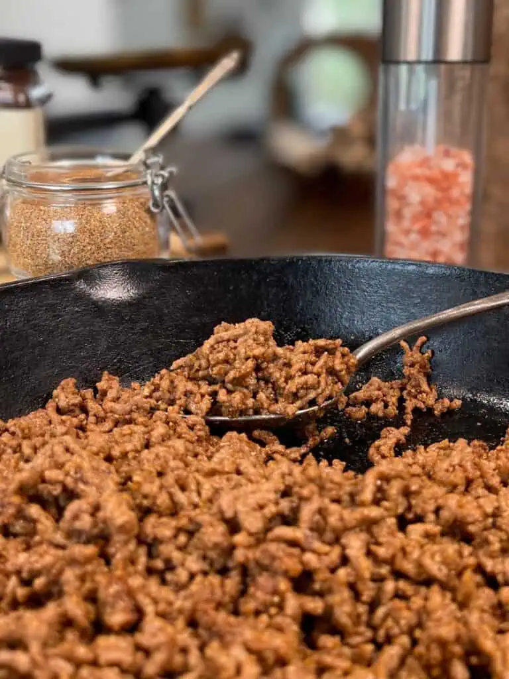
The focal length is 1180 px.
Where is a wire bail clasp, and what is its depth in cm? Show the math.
Position in the image: (169, 201)
Endpoints: (147, 156), (194, 251)
Apparent size = √((194 − 147)² + (251 − 156)²) = 106 px
Real size ≈ 5.5 cm
Distance from the camera = focal length × real size ÷ apparent size = 1180 × 5.5 ÷ 106 = 61.2 cm
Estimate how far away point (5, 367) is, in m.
0.538
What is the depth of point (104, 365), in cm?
56.4
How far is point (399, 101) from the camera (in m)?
0.728
